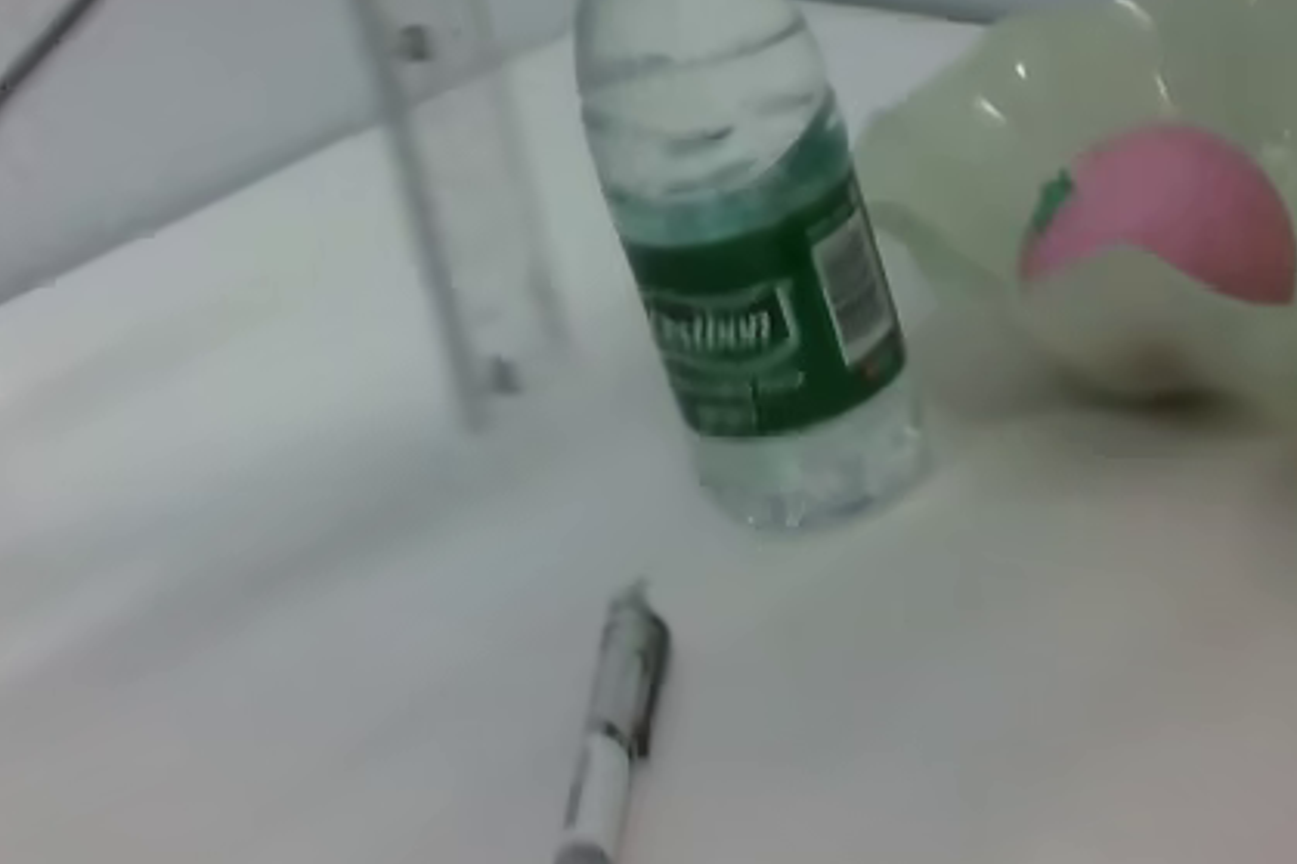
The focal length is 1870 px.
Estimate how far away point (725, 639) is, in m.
0.43
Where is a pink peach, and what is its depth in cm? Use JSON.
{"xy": [1162, 230], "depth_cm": 43.6}
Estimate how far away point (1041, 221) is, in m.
0.46
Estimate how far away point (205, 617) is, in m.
0.52
